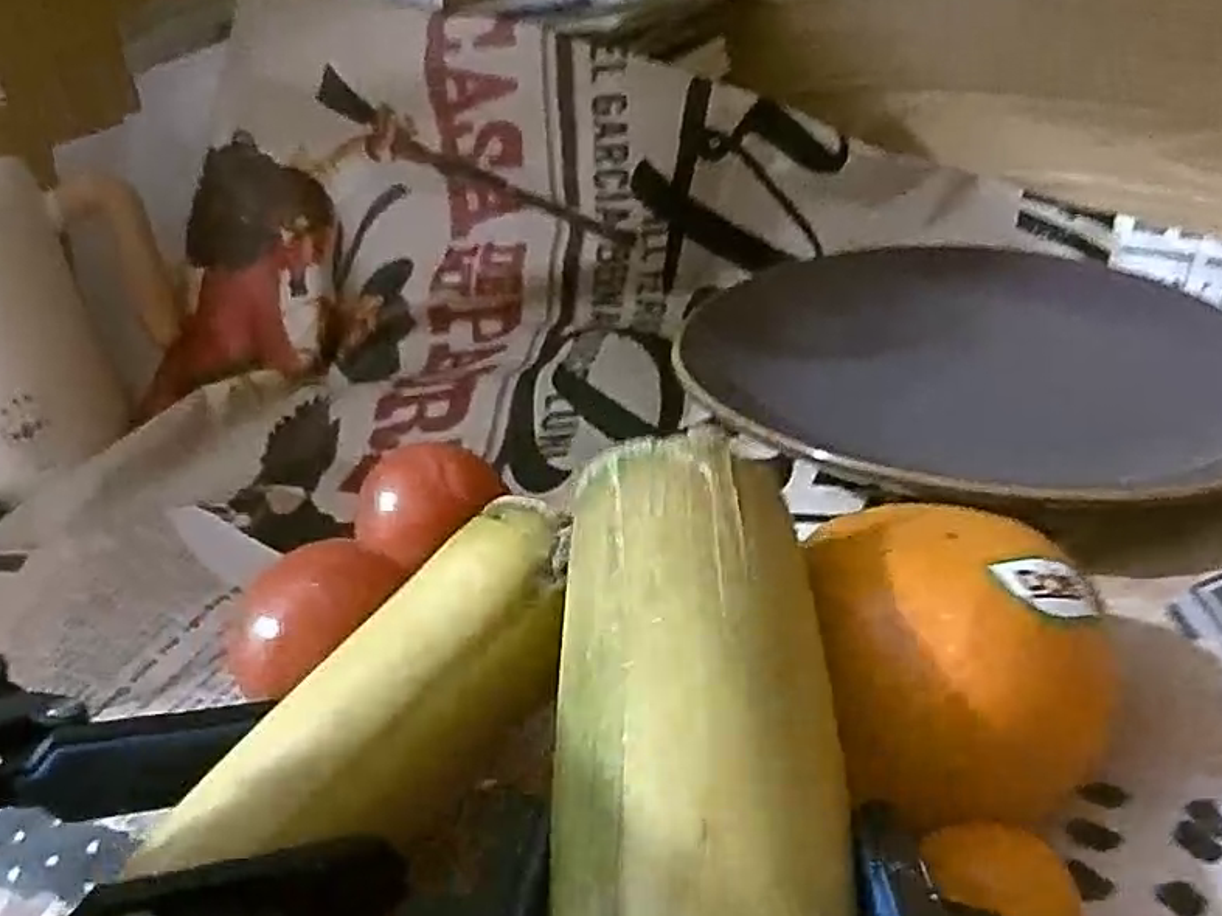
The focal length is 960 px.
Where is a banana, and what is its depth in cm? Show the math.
Location: (379, 699)
Edge pixels: (317, 666), (453, 805)
Size in pixels = sqrt((453 - 317)**2 + (805 - 666)**2) = 194 px
True size ~ 3.3 cm
Depth = focal length * true size / size in pixels = 960 * 3.3 / 194 = 16.3 cm
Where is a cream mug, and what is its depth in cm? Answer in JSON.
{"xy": [5, 326], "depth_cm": 30.4}
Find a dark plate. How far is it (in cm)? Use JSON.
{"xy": [1003, 376], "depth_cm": 28.7}
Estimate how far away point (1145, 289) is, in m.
0.31
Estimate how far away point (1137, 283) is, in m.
0.32
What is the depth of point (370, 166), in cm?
34.6
